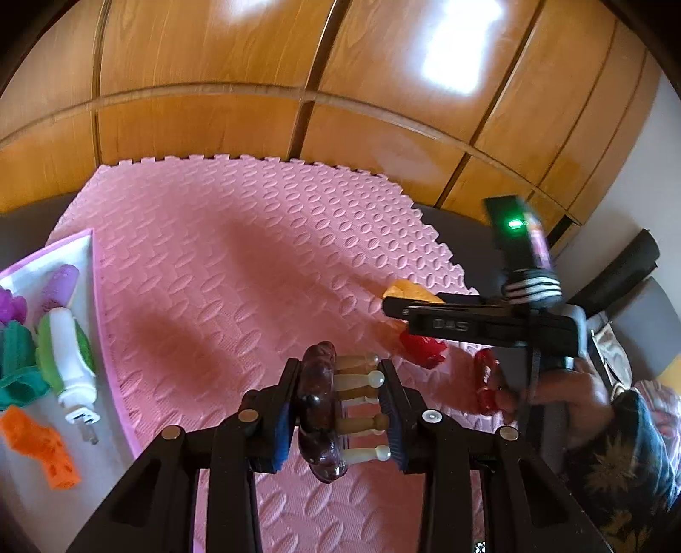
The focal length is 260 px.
Is the point at (546, 349) more remote from the camera than the pink foam mat at pixel (238, 264)? No.
What's the depth to the dark brown wooden hairbrush? No need to be exact. Looks like 8 cm.
How far away does the point at (476, 260) sit from the point where this was shot? No need to be exact. Maybe 45 cm.
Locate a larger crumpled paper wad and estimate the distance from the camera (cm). I can't answer that: there isn't a larger crumpled paper wad in the photo.
Please tell me the depth of the point at (282, 442) as seen from the camera. No need to be exact. 7 cm from the camera.
